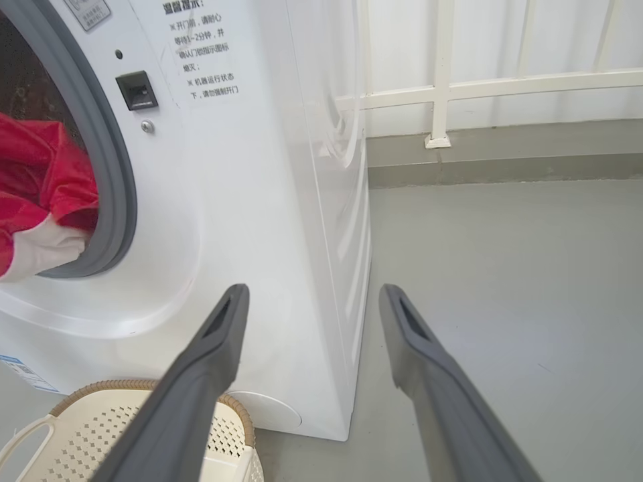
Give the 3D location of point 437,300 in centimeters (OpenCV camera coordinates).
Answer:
(22.2, 11.8, 64.3)

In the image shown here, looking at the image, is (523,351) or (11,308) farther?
(523,351)

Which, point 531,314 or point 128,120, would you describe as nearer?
point 128,120

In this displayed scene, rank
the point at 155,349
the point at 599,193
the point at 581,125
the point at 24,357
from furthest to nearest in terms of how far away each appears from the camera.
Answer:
the point at 581,125, the point at 599,193, the point at 24,357, the point at 155,349

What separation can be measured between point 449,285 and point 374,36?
789 mm

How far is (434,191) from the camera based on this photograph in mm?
1006

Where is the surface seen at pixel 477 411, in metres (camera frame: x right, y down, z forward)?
(0.031, 0.034, 0.063)

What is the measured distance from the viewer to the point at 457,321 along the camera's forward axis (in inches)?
23.43

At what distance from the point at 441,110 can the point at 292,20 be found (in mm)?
939

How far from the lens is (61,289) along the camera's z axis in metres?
0.359

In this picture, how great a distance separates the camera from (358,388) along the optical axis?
50.8 cm

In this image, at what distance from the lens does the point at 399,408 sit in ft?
1.558

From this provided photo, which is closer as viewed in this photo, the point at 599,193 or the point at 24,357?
the point at 24,357

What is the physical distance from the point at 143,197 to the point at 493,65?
1093 mm

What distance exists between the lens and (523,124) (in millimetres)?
1147

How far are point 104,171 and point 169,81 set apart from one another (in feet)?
0.356

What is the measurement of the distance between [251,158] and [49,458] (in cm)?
46.9

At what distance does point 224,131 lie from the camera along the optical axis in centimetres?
19.3

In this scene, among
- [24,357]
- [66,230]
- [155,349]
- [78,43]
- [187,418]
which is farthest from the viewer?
[24,357]

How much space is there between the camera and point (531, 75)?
992 mm

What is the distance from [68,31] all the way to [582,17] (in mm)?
1179

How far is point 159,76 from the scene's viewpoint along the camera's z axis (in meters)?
0.199

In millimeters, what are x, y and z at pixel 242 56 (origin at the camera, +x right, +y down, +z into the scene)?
(-40, -92, 169)
